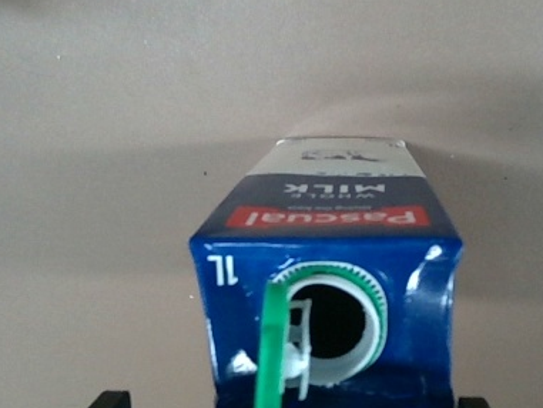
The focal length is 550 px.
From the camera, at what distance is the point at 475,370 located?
34.9cm

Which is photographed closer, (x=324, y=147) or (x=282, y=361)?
(x=282, y=361)

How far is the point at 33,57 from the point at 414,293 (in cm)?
28.4

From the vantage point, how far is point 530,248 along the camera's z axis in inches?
12.76

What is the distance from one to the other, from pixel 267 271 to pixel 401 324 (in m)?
0.037

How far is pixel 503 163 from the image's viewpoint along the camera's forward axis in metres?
0.314

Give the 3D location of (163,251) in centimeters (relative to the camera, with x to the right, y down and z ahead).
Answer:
(-6.7, 3.0, 35.7)

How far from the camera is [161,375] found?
1.248 feet

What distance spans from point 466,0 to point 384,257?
0.215m

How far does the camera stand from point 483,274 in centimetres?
33.2

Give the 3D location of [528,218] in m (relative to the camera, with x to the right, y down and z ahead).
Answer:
(0.155, 0.009, 0.320)

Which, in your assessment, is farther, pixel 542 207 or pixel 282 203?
pixel 542 207

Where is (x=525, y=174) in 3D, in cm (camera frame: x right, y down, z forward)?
(15.0, -1.7, 31.4)

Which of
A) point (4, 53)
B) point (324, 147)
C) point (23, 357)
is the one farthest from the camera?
point (23, 357)

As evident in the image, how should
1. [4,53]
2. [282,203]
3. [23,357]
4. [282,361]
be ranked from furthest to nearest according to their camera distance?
[23,357] > [4,53] > [282,203] > [282,361]

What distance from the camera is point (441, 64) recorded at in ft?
1.000

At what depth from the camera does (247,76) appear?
322 millimetres

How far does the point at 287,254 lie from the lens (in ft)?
0.456

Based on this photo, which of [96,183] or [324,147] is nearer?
[324,147]

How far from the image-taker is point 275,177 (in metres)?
0.213

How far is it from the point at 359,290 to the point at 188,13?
231 mm

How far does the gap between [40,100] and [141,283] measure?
0.412 ft

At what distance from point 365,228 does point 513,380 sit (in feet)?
0.878
